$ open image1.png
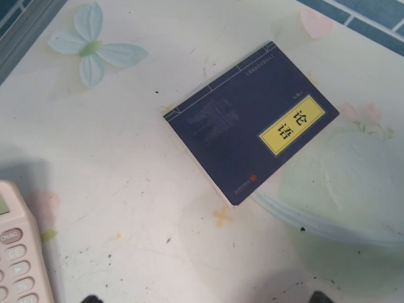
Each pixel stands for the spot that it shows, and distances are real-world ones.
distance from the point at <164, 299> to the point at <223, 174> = 0.132 m
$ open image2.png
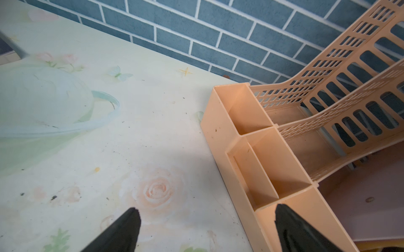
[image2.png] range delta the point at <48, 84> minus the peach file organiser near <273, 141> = 0.040 m
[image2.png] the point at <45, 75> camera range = 0.251 m
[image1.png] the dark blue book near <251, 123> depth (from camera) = 0.284 m
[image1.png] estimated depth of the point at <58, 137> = 0.260 m
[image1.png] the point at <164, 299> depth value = 0.227 m
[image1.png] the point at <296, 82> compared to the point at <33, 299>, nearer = the point at <33, 299>
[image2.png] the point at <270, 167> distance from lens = 0.217 m
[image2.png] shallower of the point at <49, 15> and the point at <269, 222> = the point at <269, 222>
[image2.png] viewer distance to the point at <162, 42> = 0.381 m
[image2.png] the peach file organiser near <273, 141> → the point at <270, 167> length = 0.039 m
